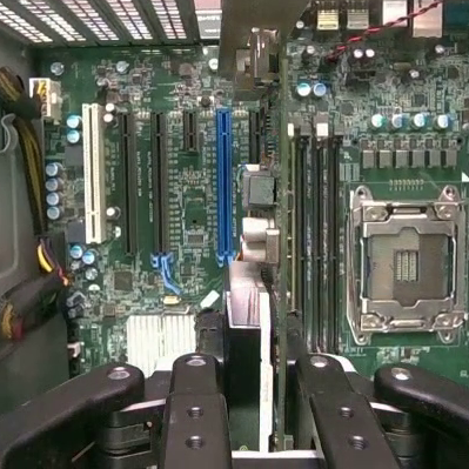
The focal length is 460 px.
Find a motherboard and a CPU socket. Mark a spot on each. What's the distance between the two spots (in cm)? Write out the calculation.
Motherboard: pixel (403, 127), depth ≈ 29.1 cm
CPU socket: pixel (406, 245), depth ≈ 29.2 cm
Offset across the image ≈ 7.4 cm
Depth offset = 29.2 − 29.1 = 0.1 cm
Distance = √(offset across the image² + depth offset²) = √(7.4² + 0.1²) = 7.4 cm
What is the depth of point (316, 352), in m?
0.295
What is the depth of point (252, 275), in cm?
14.3
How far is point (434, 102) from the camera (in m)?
0.291
